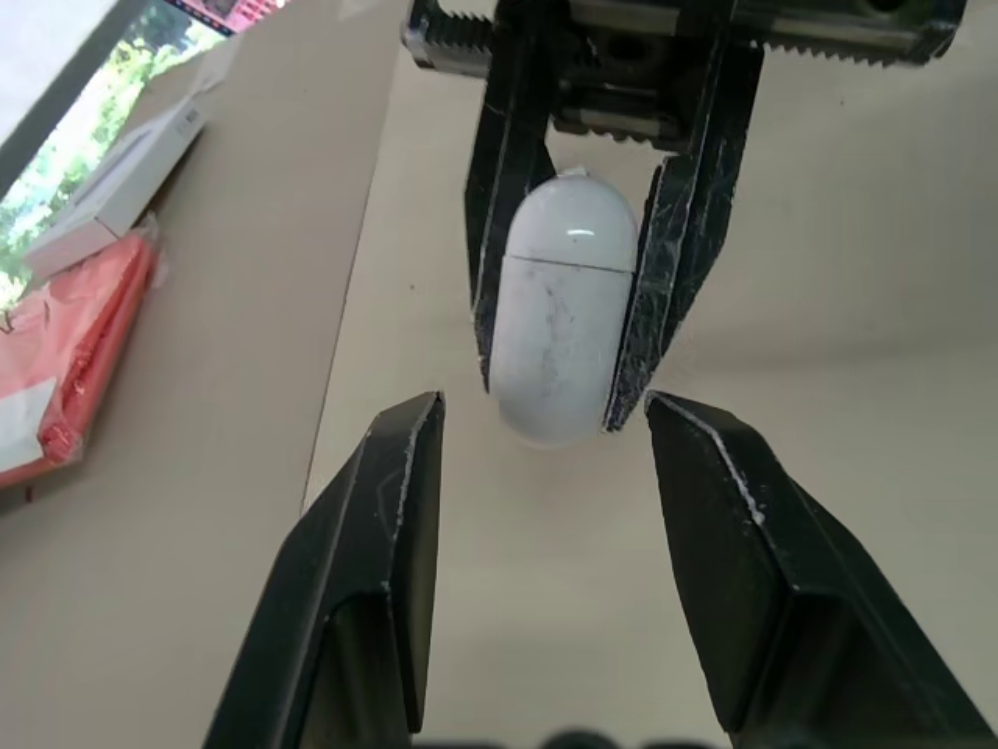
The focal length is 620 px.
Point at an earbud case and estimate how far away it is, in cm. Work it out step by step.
Position in the image: (563, 305)
Edge pixels: (533, 439), (586, 176)
Span in pixels = sqrt((586 - 533)^2 + (439 - 176)^2) = 268 px
True span ≈ 4.6 cm
Depth = focal length * true span / span in pixels = 620 * 4.6 / 268 = 10.6 cm
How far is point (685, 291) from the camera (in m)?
0.104
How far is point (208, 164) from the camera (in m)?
0.480
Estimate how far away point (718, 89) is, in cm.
11.0
